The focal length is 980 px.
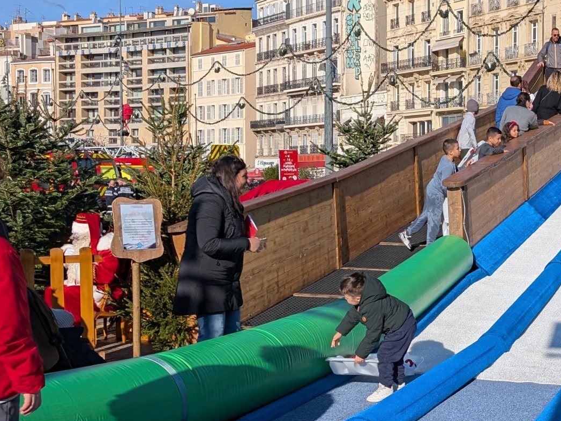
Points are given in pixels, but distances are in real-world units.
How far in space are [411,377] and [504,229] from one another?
5.30 m

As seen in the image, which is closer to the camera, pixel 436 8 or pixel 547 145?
pixel 547 145

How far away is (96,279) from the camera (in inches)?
431

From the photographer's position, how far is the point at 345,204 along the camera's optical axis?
11.6 m

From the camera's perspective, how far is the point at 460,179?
37.4ft

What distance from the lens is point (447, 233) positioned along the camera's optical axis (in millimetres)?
11453

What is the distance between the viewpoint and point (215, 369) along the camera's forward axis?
6.35 meters

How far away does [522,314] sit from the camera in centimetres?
919

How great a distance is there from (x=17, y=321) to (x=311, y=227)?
6.86 m

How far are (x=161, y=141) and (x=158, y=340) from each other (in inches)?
97.0

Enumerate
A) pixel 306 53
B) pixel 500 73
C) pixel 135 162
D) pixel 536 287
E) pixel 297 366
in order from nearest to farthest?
pixel 297 366
pixel 536 287
pixel 135 162
pixel 500 73
pixel 306 53

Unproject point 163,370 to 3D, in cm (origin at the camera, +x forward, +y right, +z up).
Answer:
(606, -71, -98)

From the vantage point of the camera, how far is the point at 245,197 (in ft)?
52.5

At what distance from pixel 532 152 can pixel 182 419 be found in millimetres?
10099

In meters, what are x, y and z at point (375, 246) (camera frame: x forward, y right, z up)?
(12.29, 1.20, -0.46)

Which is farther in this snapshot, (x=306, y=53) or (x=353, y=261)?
(x=306, y=53)

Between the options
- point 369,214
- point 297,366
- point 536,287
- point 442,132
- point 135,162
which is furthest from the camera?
point 135,162

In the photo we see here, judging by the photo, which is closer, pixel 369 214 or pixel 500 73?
pixel 369 214

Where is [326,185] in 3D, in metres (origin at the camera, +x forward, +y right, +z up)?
(11.04, 0.52, 0.28)

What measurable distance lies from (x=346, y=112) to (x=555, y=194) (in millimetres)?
59591

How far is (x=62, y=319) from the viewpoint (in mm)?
7129

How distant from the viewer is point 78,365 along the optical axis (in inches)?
263

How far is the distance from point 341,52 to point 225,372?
68077 millimetres
